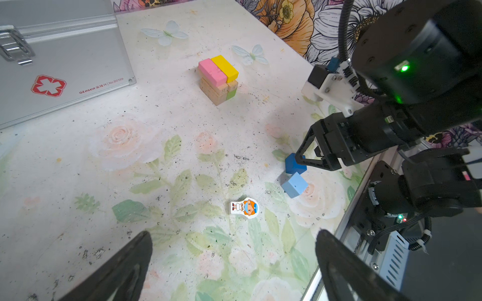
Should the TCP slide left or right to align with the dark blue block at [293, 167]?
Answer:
right
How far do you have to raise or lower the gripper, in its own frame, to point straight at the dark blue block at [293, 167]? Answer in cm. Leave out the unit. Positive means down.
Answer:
9.5
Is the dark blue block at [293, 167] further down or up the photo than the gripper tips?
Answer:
up
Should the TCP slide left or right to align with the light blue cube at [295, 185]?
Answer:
right
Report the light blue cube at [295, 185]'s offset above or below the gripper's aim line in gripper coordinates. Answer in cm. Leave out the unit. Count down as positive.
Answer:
11.0
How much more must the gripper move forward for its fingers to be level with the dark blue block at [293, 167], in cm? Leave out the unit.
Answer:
21.0
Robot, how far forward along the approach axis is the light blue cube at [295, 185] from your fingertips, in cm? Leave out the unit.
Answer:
18.0
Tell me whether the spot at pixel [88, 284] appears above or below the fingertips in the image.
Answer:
below
